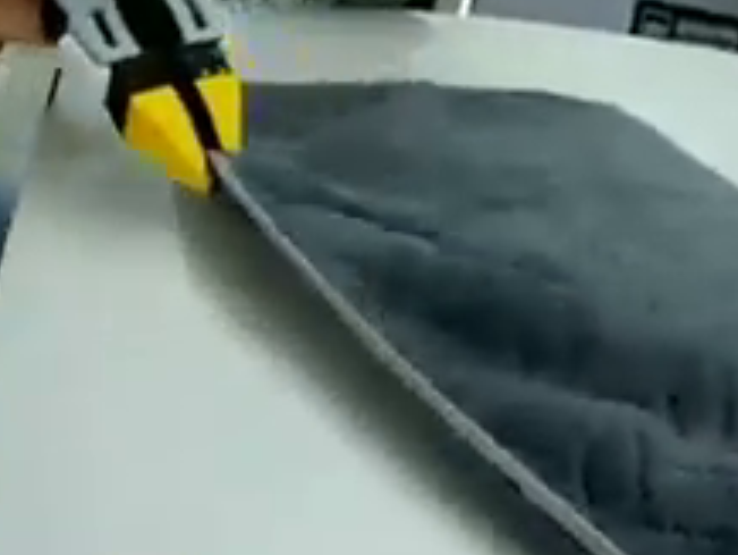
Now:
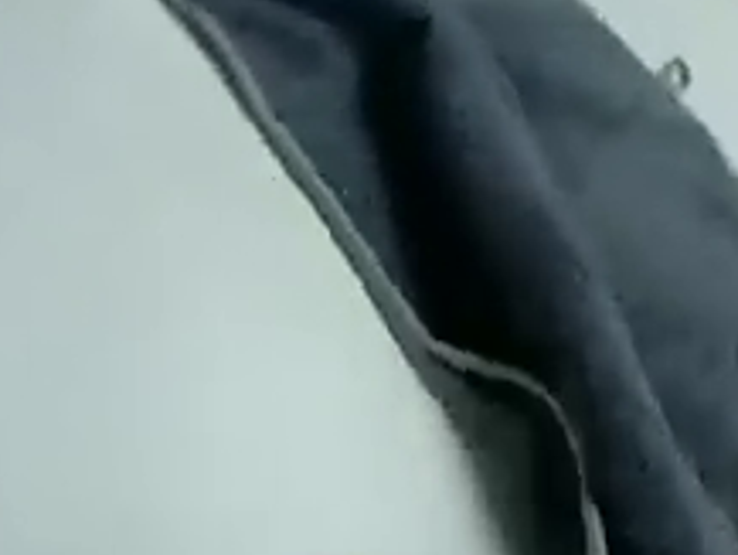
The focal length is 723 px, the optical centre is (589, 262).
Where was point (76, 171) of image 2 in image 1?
out of view
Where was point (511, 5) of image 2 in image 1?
out of view
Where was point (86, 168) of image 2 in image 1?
out of view
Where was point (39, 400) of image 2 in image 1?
out of view
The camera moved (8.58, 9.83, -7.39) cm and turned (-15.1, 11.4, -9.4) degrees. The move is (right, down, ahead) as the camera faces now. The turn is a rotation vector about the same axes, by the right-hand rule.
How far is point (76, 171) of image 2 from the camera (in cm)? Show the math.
Match in image 1: out of view, so can't triangulate
Estimated depth ≈ 19.1 cm
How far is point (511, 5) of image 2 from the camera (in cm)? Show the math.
Match in image 1: out of view, so can't triangulate
Estimated depth ≈ 42.3 cm
